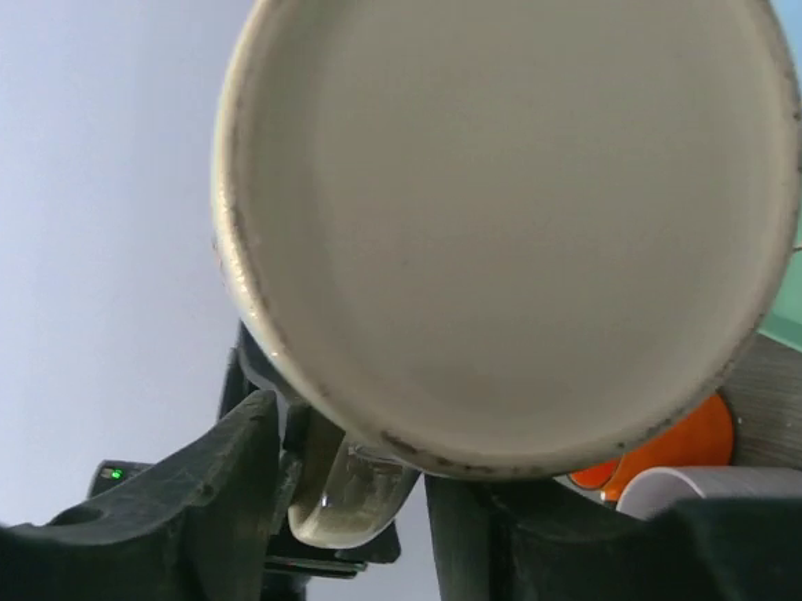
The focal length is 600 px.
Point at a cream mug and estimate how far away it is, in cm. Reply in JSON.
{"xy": [507, 168], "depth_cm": 9.0}
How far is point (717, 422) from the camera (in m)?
0.39
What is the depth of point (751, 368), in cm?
38.5
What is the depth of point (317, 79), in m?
0.09
